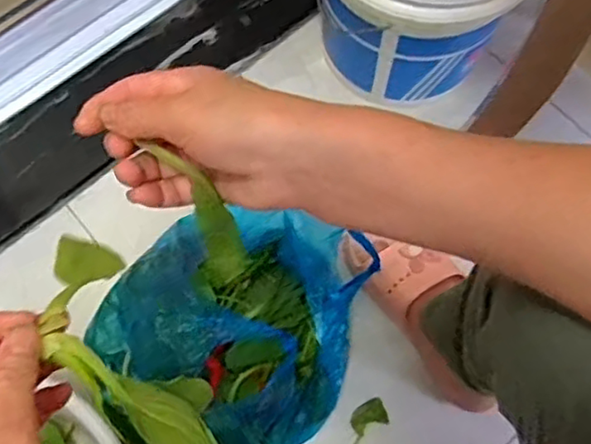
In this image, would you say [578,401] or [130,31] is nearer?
[578,401]

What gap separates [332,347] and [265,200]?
15.59 inches

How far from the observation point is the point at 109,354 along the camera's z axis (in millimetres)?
677

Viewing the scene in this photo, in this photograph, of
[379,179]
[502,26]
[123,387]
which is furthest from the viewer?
[502,26]

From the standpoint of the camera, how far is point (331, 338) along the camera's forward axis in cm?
68.6

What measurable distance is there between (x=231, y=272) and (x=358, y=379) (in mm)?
436

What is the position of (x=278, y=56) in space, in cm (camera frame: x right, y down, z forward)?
(-2.4, -23.1, 87.7)

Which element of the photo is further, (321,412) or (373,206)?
(321,412)

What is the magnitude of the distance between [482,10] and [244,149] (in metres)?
0.444

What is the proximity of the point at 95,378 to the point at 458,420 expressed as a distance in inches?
20.43

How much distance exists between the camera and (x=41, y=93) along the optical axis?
0.856 m

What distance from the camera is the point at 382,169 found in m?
0.291

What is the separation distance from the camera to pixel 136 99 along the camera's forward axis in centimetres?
32.2

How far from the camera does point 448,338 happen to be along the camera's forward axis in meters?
0.610

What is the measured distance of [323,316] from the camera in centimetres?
69.5

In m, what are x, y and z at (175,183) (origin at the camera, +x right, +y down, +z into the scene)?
(-0.068, -0.022, 0.359)

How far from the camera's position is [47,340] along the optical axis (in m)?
0.308

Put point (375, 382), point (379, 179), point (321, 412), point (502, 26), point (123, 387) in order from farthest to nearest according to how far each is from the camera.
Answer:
1. point (502, 26)
2. point (375, 382)
3. point (321, 412)
4. point (123, 387)
5. point (379, 179)

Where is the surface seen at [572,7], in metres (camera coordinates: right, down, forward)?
(0.205, -0.159, 0.468)

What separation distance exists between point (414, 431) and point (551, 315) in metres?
0.441

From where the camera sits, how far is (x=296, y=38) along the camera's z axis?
0.877 meters

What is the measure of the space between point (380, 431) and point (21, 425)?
0.538 m

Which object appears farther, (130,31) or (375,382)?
(130,31)
